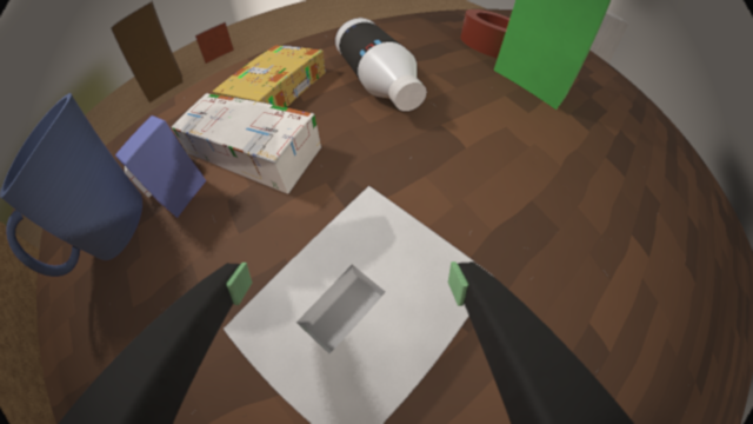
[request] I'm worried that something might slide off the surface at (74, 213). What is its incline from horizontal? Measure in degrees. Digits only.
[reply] 86
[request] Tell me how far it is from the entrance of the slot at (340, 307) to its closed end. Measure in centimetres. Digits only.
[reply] 2
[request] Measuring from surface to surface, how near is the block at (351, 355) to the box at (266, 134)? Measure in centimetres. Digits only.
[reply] 5
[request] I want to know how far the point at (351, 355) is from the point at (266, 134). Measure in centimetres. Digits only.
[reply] 15
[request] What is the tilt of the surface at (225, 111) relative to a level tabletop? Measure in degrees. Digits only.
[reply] 0
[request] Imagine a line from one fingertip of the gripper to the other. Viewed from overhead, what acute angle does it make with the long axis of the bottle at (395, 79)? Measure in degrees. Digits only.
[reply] 70
